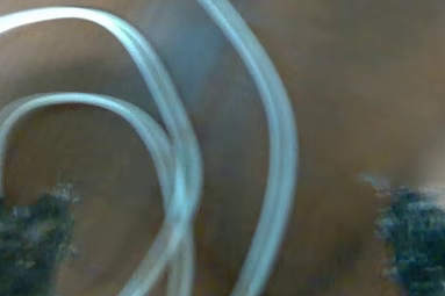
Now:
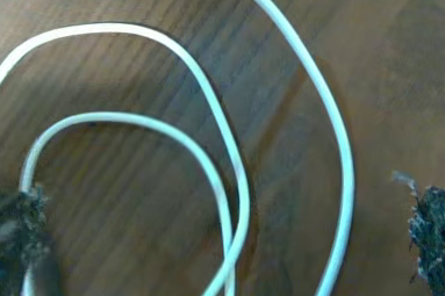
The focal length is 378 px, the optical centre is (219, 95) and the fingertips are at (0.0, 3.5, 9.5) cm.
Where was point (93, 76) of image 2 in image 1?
[49, 59]
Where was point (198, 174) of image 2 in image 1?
[143, 144]
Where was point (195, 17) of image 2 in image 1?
out of view
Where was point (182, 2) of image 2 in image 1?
out of view
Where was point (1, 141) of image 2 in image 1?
out of view
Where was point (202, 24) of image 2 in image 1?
[146, 2]
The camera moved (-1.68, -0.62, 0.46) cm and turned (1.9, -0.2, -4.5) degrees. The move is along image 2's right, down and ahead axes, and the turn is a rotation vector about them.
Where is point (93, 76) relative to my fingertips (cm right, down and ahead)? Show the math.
Match in image 1: (49, 59)
Lens distortion: small
With the camera's turn undone = (49, 59) rotated by (-1.9, 0.2, 4.5) degrees = (54, 59)
Parallax in x = 54 − 93 = -39 px
Pixels from centre = 54 − 219 = -165 px
Depth = (focal length × move right − pixels from centre × move ahead) / parallax = (378 × (-1.68) − (-165) × 0.46) / (-39) = (-635.04 − (-75.9)) / (-39) = -559.14 / (-39) = 14.3 cm
Right of the camera = (x − centre x) × depth / focal length = (93 − 219) × 14.3 / 378 = -4.8 cm
Down from the camera = (y − centre y) × depth / focal length = (76 − 95) × 14.3 / 378 = -0.7 cm
From the fingertips = (right, down, depth) − fingertips = (-4.8, -0.7, 14.3) − (0.0, 3.5, 9.5) = (-4.8, -4.2, 4.8) cm
Between the fingers? no
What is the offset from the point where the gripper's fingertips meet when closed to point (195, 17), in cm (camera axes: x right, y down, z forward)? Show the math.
Match in image 1: out of view, so can't triangulate
Depth by eye ≈ 13.0 cm
Right of the camera = (x − centre x) × depth / focal length = (195 − 219) × 13.0 / 378 = -0.8 cm
Down from the camera = (y − centre y) × depth / focal length = (17 − 95) × 13.0 / 378 = -2.7 cm
From the fingertips = (right, down, depth) − fingertips = (-0.8, -2.7, 13.0) − (0.0, 3.5, 9.5) = (-0.8, -6.2, 3.5) cm
Between the fingers? no
